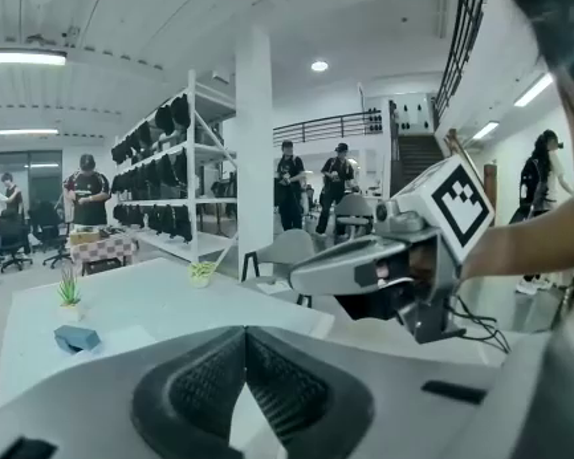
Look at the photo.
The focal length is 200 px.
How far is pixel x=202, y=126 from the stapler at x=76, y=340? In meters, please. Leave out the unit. 1.59
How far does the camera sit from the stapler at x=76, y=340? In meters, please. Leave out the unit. 0.20
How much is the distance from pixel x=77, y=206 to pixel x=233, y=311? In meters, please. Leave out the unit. 2.58
